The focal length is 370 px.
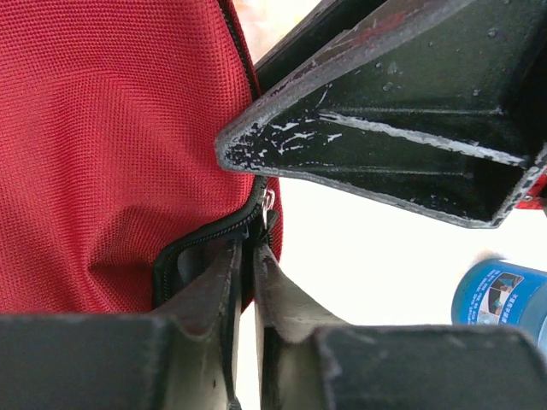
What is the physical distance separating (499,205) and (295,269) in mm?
119

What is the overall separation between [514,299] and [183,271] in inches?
7.11

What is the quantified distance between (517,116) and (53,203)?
0.485 feet

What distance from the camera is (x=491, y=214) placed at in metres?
0.097

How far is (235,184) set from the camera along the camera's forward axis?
0.131m

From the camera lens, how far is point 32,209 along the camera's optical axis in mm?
130

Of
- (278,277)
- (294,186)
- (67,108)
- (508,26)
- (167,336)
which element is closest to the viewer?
(167,336)

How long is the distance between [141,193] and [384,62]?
0.308ft

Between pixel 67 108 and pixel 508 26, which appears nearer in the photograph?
pixel 508 26

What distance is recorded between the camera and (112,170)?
0.440ft

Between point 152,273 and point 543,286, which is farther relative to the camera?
point 543,286

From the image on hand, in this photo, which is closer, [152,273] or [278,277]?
[278,277]

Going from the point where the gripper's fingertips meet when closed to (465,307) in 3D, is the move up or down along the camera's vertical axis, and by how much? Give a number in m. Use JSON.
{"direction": "down", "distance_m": 0.043}

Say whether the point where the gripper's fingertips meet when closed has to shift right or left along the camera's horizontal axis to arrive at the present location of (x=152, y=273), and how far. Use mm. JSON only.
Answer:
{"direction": "left", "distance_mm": 36}

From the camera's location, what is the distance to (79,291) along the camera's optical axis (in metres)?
0.140

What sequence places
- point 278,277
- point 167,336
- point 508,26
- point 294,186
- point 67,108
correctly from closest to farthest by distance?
point 167,336 < point 508,26 < point 278,277 < point 67,108 < point 294,186

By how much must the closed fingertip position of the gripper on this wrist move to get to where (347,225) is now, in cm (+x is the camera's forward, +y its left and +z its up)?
(6.0, -5.2, 0.8)

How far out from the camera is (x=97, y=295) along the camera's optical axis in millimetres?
138

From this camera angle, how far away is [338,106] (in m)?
0.095

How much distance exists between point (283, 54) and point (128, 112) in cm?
5.8

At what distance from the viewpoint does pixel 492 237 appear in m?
0.246

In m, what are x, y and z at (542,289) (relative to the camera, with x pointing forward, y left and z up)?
(0.202, -0.140, -0.044)

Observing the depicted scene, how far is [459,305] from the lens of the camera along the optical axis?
0.235 meters

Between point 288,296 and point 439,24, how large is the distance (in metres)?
0.066

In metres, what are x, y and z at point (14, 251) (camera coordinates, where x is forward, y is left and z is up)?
(0.127, 0.095, -0.017)

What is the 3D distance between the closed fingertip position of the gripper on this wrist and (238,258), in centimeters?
2.6

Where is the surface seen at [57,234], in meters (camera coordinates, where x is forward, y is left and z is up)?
(0.136, 0.083, -0.011)
